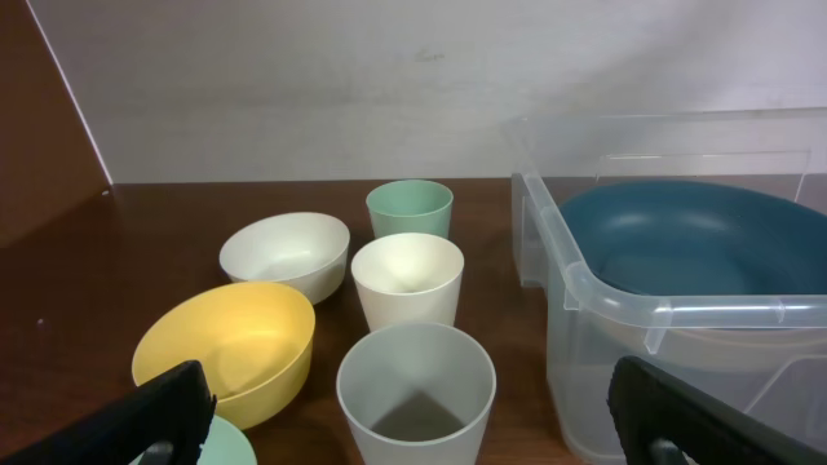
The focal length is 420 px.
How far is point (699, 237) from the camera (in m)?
0.384
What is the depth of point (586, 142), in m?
0.393
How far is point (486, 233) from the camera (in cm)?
48.6
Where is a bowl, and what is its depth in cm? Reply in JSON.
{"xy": [239, 328], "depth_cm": 34.2}
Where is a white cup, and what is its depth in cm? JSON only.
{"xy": [406, 266], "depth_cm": 33.1}
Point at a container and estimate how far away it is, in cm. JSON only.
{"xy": [739, 344], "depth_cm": 17.9}
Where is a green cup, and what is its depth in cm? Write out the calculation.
Location: (408, 204)
Edge pixels: (368, 208), (450, 209)
Size in pixels = sqrt((450 - 368)^2 + (209 - 208)^2) = 82 px
Real size: about 7.7 cm
Depth = focal length * real size / size in pixels = 420 * 7.7 / 82 = 39.4 cm
